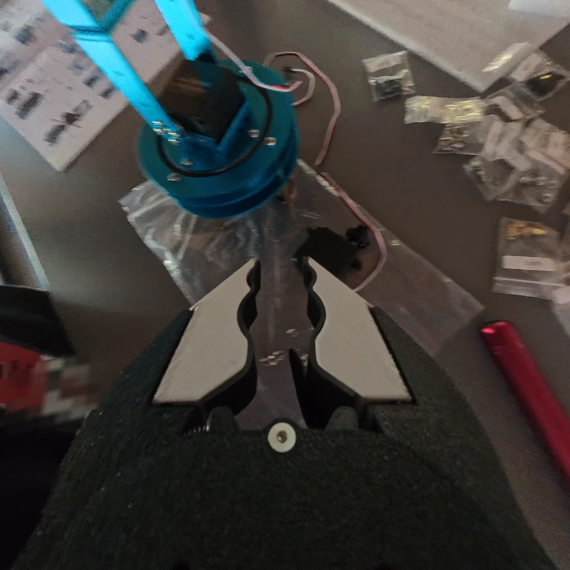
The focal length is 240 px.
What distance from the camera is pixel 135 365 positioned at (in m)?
0.071

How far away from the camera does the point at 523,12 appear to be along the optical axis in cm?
23.1

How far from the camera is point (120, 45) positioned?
34.0 cm

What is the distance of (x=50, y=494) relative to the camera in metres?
0.189

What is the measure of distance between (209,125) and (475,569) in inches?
7.74

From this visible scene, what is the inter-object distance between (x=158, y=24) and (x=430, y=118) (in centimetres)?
39.4

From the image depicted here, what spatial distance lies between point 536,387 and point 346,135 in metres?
0.251

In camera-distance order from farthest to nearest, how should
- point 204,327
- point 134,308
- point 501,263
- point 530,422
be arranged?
point 134,308, point 501,263, point 530,422, point 204,327

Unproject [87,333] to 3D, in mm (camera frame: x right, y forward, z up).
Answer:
(-199, 241, -49)

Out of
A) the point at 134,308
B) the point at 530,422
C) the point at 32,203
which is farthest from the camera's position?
the point at 32,203

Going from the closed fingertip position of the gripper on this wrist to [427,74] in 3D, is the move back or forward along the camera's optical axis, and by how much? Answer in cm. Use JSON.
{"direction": "forward", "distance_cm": 8.6}

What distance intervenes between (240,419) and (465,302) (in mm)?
198

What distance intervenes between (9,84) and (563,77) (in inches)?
27.05

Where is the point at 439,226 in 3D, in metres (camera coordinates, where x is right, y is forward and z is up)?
(0.129, 0.200, 0.049)

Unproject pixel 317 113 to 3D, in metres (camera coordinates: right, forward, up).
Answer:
(0.035, 0.252, 0.181)

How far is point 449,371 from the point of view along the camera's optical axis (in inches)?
6.85

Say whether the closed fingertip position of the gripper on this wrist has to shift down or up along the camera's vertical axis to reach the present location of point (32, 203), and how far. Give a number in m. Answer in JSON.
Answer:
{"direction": "up", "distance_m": 0.087}

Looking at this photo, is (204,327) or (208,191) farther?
(208,191)

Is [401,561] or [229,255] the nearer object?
[401,561]

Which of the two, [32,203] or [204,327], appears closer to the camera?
[204,327]

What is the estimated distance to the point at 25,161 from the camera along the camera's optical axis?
1.052 feet

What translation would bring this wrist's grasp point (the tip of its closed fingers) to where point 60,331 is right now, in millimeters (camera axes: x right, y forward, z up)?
(-227, 91, -62)

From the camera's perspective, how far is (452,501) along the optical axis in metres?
0.043

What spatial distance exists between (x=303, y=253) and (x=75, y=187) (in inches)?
11.87

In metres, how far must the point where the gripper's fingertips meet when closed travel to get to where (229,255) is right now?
0.095

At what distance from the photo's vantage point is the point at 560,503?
0.146 m

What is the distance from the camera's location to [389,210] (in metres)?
0.212
